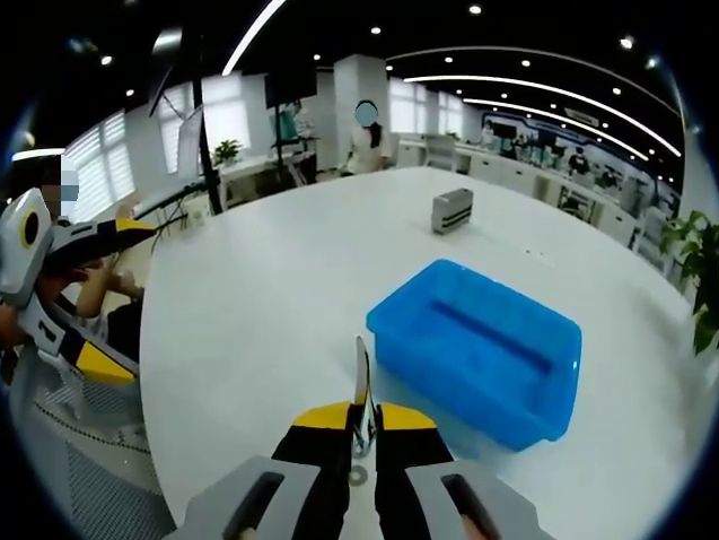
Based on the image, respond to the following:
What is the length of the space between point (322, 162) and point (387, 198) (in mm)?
4286

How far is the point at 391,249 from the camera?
14.43 inches

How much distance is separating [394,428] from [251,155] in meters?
4.440

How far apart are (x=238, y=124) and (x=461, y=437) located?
4487 millimetres

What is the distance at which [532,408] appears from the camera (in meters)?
0.138

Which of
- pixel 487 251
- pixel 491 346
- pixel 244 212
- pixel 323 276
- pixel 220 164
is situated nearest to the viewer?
pixel 491 346

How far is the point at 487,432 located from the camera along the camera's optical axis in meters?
0.129

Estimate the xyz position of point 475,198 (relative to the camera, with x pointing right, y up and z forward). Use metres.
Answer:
(0.338, 0.216, 0.623)

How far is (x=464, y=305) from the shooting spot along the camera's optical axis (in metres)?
0.228

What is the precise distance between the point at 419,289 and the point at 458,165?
9.355 ft

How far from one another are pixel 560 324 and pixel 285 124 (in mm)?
1849

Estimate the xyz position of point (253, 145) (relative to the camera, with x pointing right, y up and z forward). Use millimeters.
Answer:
(-1825, 2188, 3451)

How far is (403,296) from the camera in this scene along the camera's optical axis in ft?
0.663

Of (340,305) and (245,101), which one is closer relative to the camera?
(340,305)

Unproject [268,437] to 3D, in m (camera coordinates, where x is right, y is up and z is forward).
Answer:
(-0.070, -0.125, 0.139)

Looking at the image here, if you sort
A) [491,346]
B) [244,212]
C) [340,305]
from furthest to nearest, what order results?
1. [244,212]
2. [340,305]
3. [491,346]

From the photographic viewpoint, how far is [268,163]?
176.3 cm

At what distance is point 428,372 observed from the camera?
149 millimetres

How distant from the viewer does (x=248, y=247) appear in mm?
398

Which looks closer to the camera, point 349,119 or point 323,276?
point 323,276

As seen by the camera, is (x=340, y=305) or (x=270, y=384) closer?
(x=270, y=384)

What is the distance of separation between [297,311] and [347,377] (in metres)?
0.102

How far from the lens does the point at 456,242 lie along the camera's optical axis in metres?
0.386
